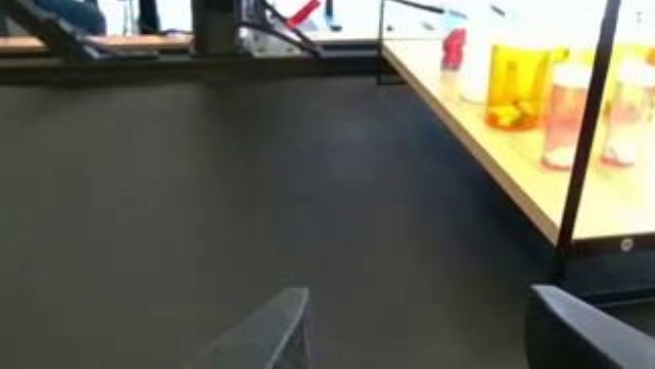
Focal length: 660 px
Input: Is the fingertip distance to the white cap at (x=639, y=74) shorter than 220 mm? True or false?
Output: false
